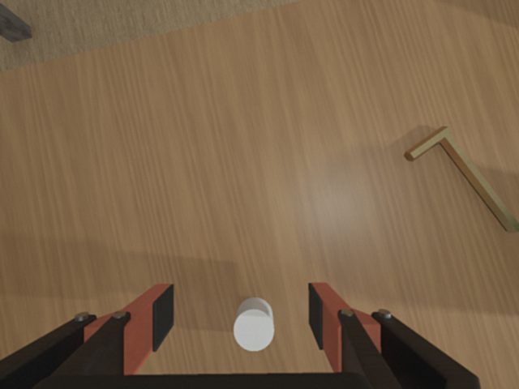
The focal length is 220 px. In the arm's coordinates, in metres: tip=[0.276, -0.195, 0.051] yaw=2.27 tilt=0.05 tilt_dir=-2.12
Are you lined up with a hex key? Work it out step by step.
Hex key: pixel (467, 173)
Spot straight below the gripper: (244, 289)
Error right in the picture ≈ 0.153 m
Error up in the picture ≈ 0.079 m
Picture right, in the arm's axes = (cos(yaw), sin(yaw)) = (cos(2.27), sin(2.27)) = (-0.644, 0.765)
Picture up, in the arm's axes = (-sin(yaw), cos(yaw)) = (-0.765, -0.644)
Move = error right * picture right + error up * picture up = 0.153 * (-0.644, 0.765) + 0.079 * (-0.765, -0.644) = (-0.159, 0.066) m
Goal = tip + move = (0.276, -0.195) + (-0.159, 0.066) = (0.117, -0.129) m
Length of the move = sqrt((-0.159)^2 + 0.066^2) = 0.172 m
Lined up (within 0.02 m)? 0.172 >= 0.02, so no
